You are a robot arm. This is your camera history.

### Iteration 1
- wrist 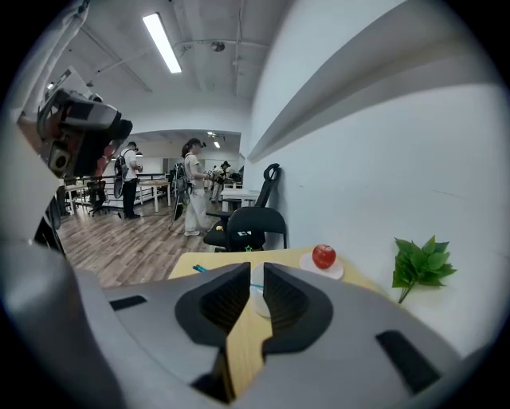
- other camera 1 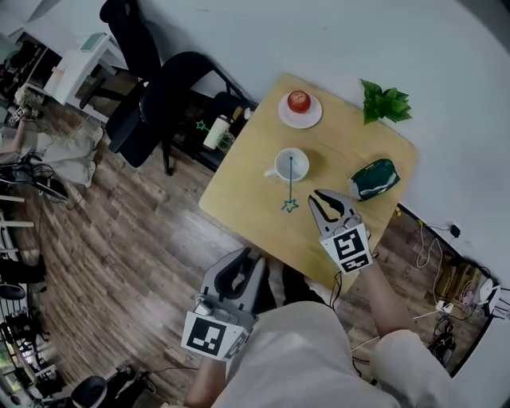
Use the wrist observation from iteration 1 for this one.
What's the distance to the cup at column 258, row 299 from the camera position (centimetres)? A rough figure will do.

19


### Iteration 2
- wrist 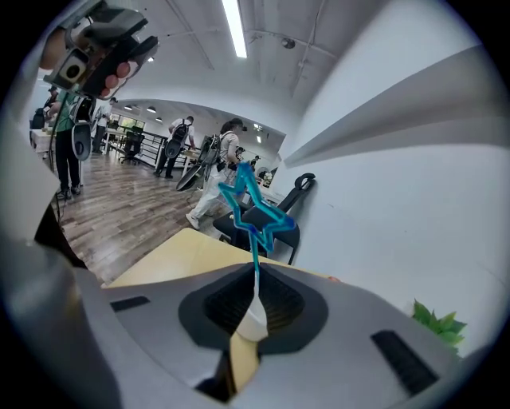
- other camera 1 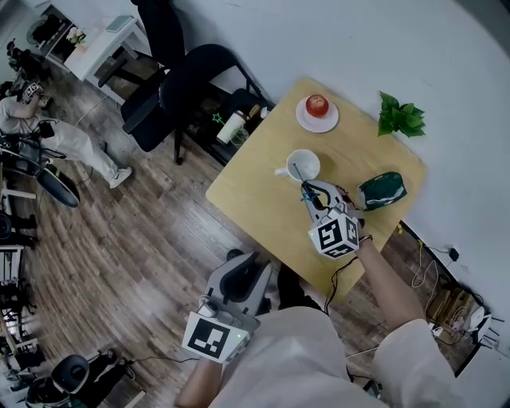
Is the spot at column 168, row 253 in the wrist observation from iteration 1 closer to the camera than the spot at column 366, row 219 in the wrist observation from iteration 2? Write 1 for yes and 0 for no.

0

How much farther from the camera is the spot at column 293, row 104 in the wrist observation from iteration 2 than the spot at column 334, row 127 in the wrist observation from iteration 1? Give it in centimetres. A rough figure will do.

204

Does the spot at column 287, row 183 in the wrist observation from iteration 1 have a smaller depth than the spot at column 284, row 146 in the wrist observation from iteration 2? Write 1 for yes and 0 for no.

1

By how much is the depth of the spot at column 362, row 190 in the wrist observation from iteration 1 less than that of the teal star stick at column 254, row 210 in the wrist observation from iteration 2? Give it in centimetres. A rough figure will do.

50

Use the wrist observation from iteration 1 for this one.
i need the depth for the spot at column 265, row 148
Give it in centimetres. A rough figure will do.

167

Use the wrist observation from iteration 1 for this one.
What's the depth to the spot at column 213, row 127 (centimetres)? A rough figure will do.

258

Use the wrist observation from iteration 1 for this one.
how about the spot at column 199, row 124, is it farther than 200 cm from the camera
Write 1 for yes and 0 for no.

1

